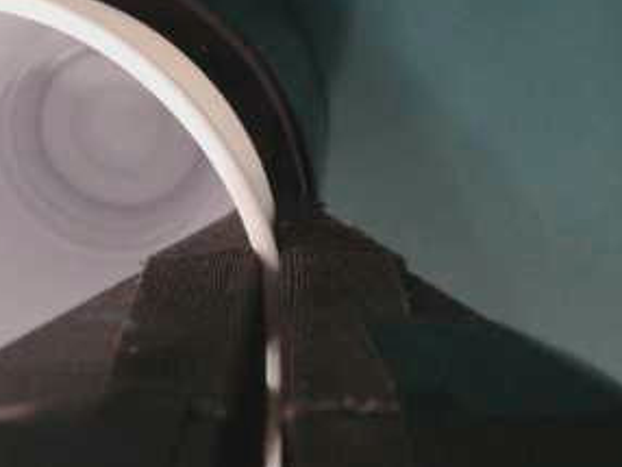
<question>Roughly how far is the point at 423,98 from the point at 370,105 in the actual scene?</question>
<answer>0.009 m.</answer>
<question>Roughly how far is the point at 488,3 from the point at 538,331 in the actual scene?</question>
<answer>0.062 m.</answer>
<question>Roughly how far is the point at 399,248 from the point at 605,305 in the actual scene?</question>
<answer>0.040 m.</answer>
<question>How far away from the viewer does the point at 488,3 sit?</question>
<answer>0.231 m.</answer>
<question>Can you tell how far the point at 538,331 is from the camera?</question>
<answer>0.252 m.</answer>
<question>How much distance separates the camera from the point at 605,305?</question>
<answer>0.250 m.</answer>
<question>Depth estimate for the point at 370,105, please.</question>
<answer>0.239 m.</answer>
